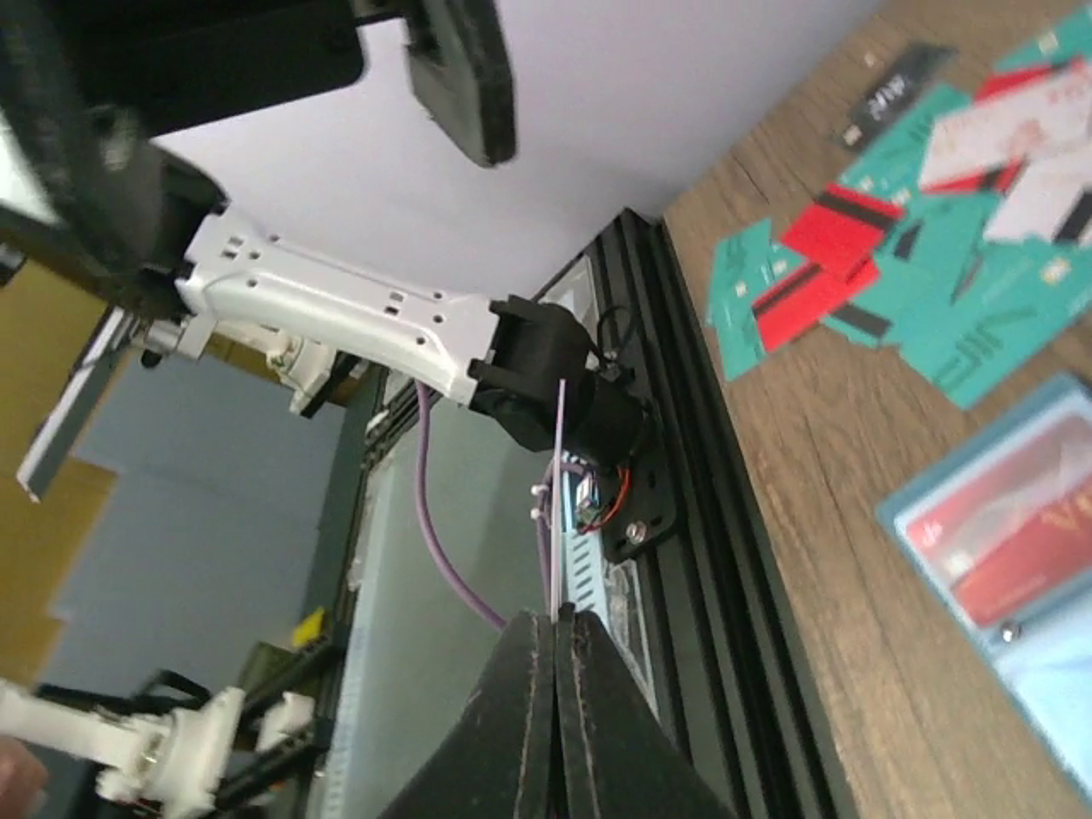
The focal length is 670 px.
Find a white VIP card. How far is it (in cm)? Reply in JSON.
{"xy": [1036, 120], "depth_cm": 37.0}
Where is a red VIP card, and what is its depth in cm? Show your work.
Pixel: (1002, 529)
Endpoints: (985, 454), (1063, 583)
Apparent size = sqrt((1063 - 985)**2 + (583 - 454)**2) = 151 px
Real size ~ 6.3 cm
Distance = focal length * real size / apparent size = 670 * 6.3 / 151 = 28.0 cm
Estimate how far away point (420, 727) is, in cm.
58.9
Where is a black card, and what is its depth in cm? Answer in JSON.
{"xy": [911, 72], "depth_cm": 46.6}
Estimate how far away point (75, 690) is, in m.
2.728
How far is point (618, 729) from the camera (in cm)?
6.2
